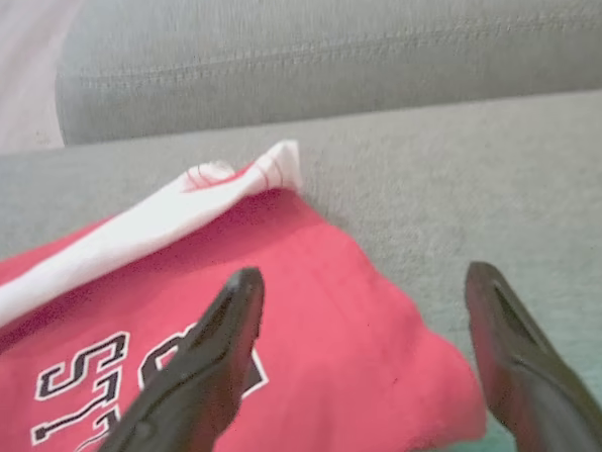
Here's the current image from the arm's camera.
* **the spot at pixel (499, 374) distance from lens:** 7.9cm
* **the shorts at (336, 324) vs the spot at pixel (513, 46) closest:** the shorts at (336, 324)
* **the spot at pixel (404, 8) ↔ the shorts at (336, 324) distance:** 27.4cm
